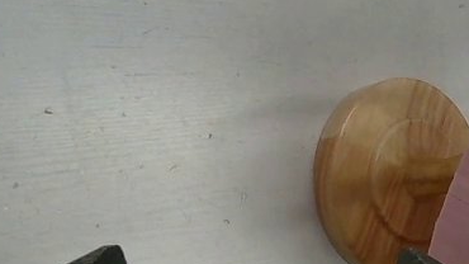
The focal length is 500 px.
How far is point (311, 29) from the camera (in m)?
0.354
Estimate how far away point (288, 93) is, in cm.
34.4
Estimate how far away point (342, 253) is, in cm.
35.7
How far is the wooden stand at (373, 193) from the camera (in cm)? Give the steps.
Real size ~ 14.6 cm
Edges: (347, 260), (418, 80)
Size in the image = sqrt((418 - 347)**2 + (260 - 80)**2) = 193 px
Distance from the camera = focal length * real size / size in the image = 500 * 14.6 / 193 = 37.8 cm
